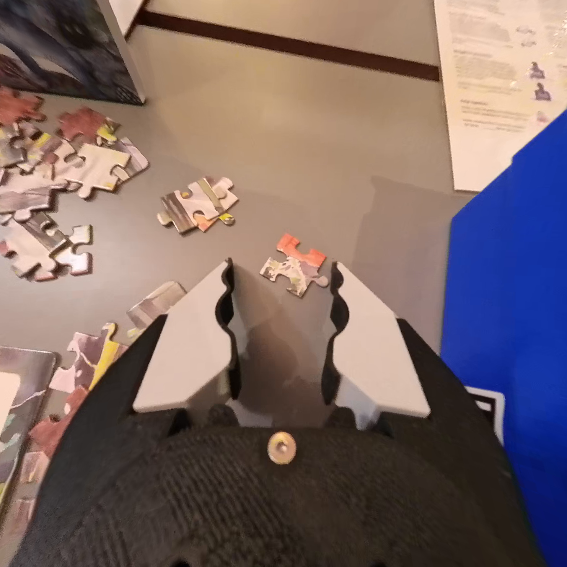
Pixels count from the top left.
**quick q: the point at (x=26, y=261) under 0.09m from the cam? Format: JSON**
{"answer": false}

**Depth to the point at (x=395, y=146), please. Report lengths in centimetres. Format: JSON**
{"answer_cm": 18.7}

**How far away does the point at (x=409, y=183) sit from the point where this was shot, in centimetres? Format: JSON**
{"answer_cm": 17.9}

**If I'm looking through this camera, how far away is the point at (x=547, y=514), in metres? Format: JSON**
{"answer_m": 0.072}

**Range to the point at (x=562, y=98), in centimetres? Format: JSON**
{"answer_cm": 20.6}

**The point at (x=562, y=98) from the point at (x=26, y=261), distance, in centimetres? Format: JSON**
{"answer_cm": 43.0}

